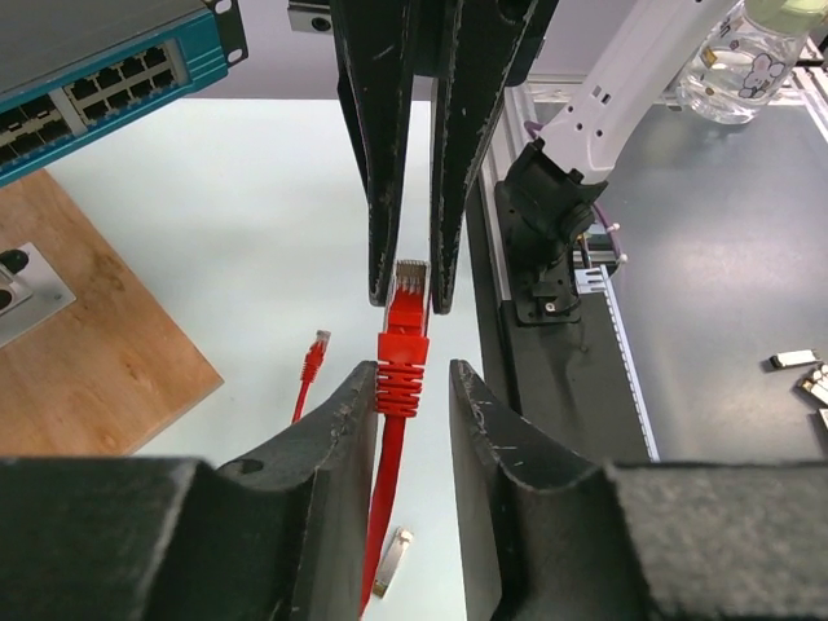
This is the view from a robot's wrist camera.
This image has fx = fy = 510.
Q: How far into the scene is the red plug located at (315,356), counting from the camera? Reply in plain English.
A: The red plug located at (315,356) lies at roughly 40.4 cm from the camera.
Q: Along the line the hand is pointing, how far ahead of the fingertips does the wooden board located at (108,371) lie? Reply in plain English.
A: The fingertips would draw level with the wooden board after a forward move of 18.0 cm.
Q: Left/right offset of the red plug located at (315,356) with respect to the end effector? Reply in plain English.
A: Relative to the jaws, the side-to-side position of the red plug located at (315,356) is 8.0 cm left.
